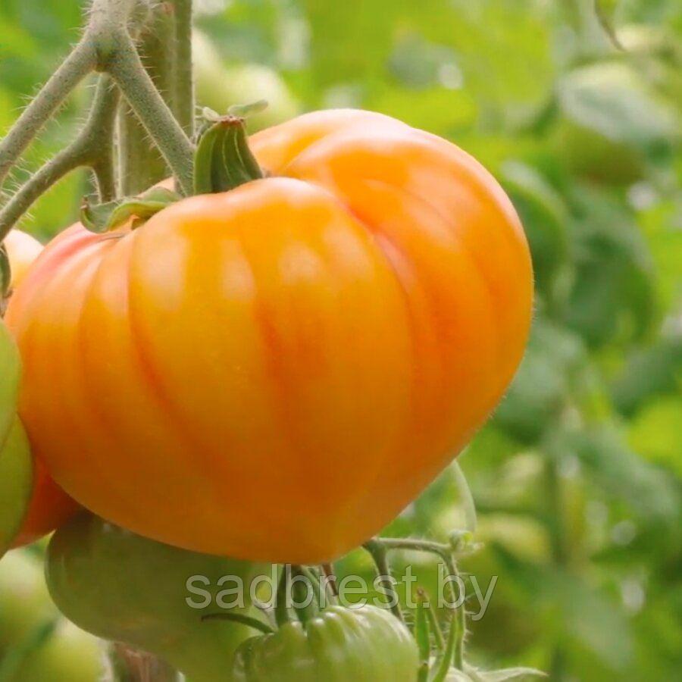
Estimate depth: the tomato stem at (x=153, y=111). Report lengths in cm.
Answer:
Roughly 41.2cm.
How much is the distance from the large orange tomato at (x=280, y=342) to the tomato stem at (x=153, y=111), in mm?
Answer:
Roughly 62mm.
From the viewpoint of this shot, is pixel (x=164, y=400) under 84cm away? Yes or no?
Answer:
Yes.
